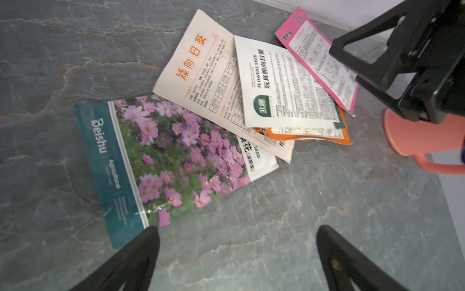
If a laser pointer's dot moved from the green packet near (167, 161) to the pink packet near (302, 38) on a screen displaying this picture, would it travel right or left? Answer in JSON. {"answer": "right"}
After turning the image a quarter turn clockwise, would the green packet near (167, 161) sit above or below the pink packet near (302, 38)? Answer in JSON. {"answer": "above"}
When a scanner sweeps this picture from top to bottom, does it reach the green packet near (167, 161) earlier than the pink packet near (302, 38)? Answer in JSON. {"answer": "no"}
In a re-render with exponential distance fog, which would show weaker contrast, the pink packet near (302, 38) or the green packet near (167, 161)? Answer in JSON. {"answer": "the pink packet"}
